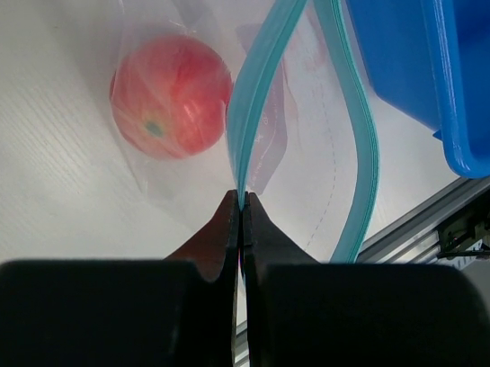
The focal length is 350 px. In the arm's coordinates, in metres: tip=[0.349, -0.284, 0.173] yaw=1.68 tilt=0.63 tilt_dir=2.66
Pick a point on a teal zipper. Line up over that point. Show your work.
Teal zipper: pixel (278, 25)
Spot straight below the gripper: (198, 144)
Gap right in the image ≈ 0.009 m
Gap up in the image ≈ 0.069 m
Image right, in the arm's axes = (cos(yaw), sin(yaw)) = (cos(1.68), sin(1.68)) = (-0.109, 0.994)
Image up, in the arm's axes = (-sin(yaw), cos(yaw)) = (-0.994, -0.109)
Move = gap right × image right + gap up × image up = 0.009 × (-0.109, 0.994) + 0.069 × (-0.994, -0.109) = (-0.070, 0.001) m
Target = tip + move = (0.349, -0.284) + (-0.070, 0.001) = (0.279, -0.283) m
Distance to move = √((-0.070)² + 0.001²) = 0.070 m
Lined up to begin with (within 0.02 m)? 0.070 ≥ 0.02, so no
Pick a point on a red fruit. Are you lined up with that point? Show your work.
Red fruit: pixel (172, 85)
Spot straight below the gripper: (198, 144)
Gap right in the image ≈ -0.013 m
Gap up in the image ≈ 0.036 m
Image right, in the arm's axes = (cos(yaw), sin(yaw)) = (cos(1.68), sin(1.68)) = (-0.109, 0.994)
Image up, in the arm's axes = (-sin(yaw), cos(yaw)) = (-0.994, -0.109)
Move = gap right × image right + gap up × image up = -0.013 × (-0.109, 0.994) + 0.036 × (-0.994, -0.109) = (-0.034, -0.017) m
Target = tip + move = (0.349, -0.284) + (-0.034, -0.017) = (0.315, -0.301) m
Distance to move = √((-0.034)² + (-0.017)²) = 0.038 m
Lined up (within 0.02 m)? 0.038 ≥ 0.02, so no
